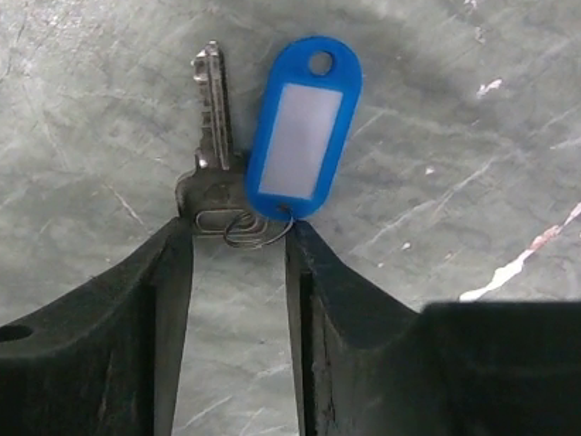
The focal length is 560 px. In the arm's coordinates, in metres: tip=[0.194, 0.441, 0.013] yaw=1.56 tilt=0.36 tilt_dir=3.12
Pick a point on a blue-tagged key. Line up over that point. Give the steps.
Blue-tagged key: at (311, 95)
Where the gripper would land: (249, 221)
Error right in the picture ≈ 0.016 m
Error up in the picture ≈ 0.037 m
Picture right, in the arm's axes = (cos(yaw), sin(yaw)) = (cos(1.56), sin(1.56)) = (0.011, 1.000)
Picture up, in the arm's axes = (-sin(yaw), cos(yaw)) = (-1.000, 0.011)
Move = error right × picture right + error up × picture up = 0.016 × (0.011, 1.000) + 0.037 × (-1.000, 0.011) = (-0.037, 0.016) m
New position = tip + move = (0.194, 0.441) + (-0.037, 0.016) = (0.157, 0.457) m
Distance to move = √((-0.037)² + 0.016²) = 0.040 m
Lined up already (within 0.02 m)? 0.040 ≥ 0.02, so no
